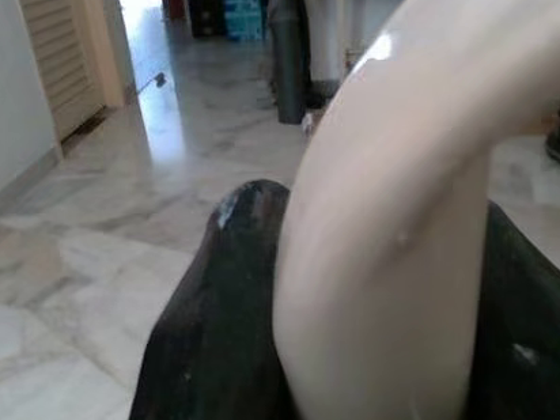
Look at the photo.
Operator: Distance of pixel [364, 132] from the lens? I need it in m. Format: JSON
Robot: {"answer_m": 0.06}
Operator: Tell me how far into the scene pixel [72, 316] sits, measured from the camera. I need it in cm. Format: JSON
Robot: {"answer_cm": 134}
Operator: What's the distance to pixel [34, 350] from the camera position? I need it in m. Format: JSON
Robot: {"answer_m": 1.25}
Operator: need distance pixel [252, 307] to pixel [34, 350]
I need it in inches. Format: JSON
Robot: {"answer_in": 53}
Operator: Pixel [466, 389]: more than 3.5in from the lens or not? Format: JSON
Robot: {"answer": false}
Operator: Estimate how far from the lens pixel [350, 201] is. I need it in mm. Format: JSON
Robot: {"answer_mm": 62}
